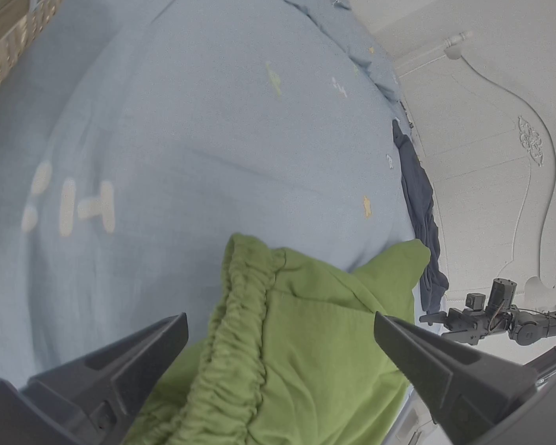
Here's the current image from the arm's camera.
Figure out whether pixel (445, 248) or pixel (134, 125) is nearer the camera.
pixel (134, 125)
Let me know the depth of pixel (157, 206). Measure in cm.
11.0 centimeters
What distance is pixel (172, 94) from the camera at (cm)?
12.4 centimeters
